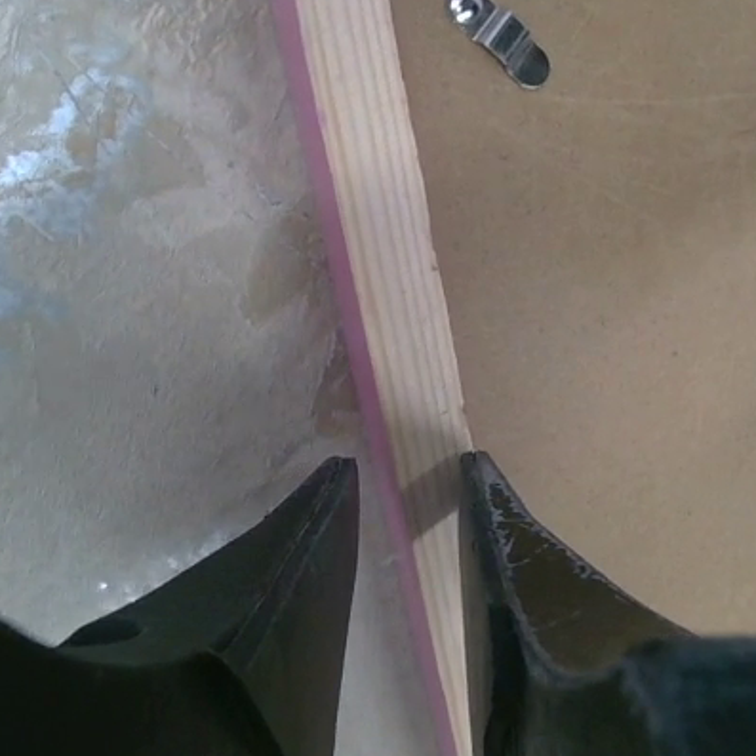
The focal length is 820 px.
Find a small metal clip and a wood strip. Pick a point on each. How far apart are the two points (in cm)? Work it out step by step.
Small metal clip: pixel (488, 21), depth: about 15.1 cm
Wood strip: pixel (397, 364), depth: about 15.7 cm
Gap in the image plane: about 6.6 cm
Depth gap = 15.7 - 15.1 = 0.6 cm
Straight-line distance = sqrt(gap in the image plane^2 + depth gap^2) = sqrt(6.6^2 + 0.6^2) = 6.6 cm
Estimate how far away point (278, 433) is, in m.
0.157
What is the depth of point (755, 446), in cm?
19.1
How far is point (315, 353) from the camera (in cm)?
15.7
